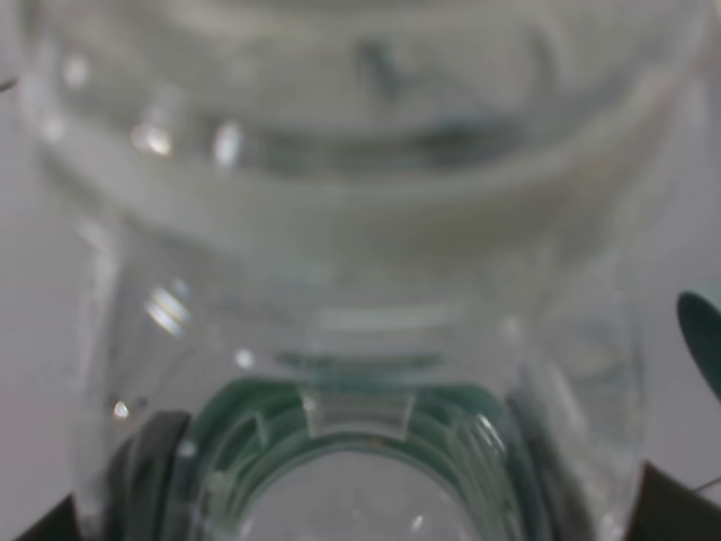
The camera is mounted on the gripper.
Looking through the camera, point x=1, y=185 is about 33.7 centimeters away.
The camera sees point x=702, y=248 at a depth of 38.0 centimeters.
The estimated depth of point x=671, y=427 from the camera is 38.6 centimeters.
Between point x=1, y=185 and point x=702, y=248, the distance is 36.7 centimeters.
